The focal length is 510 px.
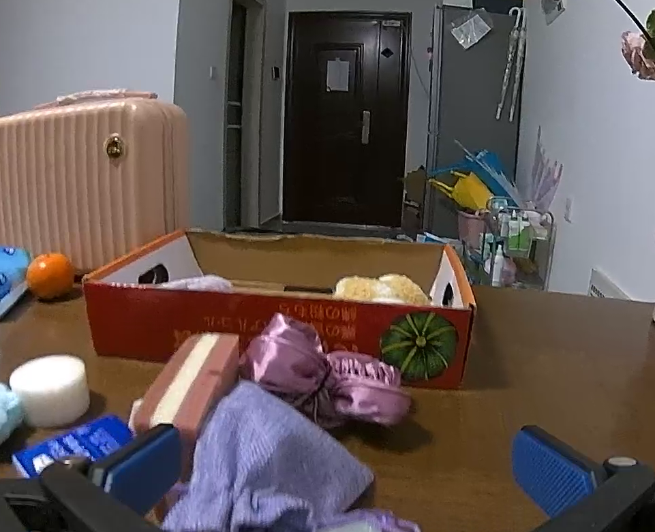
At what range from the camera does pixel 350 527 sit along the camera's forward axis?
0.552ft

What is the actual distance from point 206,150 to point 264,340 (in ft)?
10.462

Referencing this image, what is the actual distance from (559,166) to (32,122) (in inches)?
76.40

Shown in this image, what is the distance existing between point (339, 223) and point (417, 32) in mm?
2030

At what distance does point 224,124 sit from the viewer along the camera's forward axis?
3520mm

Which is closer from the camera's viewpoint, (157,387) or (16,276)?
(157,387)

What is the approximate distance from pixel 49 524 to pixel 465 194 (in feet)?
8.930

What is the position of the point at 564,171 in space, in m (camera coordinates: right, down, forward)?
(0.944, -0.396, 1.861)

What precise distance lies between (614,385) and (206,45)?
3.209m

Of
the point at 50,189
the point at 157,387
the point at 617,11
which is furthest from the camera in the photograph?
the point at 617,11

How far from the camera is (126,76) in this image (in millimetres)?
2707

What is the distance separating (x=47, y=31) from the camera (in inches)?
106.33

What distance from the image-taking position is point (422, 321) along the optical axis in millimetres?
369

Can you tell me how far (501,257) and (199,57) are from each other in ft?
7.208

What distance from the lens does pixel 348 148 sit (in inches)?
188.52

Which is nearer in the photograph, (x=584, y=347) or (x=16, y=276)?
(x=584, y=347)

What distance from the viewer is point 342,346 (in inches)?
15.07

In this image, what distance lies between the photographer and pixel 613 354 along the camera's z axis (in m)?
0.452

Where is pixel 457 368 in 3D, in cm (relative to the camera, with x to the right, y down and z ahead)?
(10.0, 7.9, 37.7)

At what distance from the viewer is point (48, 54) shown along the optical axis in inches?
107.80

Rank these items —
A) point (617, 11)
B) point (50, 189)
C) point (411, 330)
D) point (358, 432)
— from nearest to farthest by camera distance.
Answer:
1. point (358, 432)
2. point (411, 330)
3. point (50, 189)
4. point (617, 11)

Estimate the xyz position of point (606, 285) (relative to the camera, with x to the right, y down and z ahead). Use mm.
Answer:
(796, 44, 1296)

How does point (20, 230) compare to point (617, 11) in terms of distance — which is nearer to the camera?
point (20, 230)
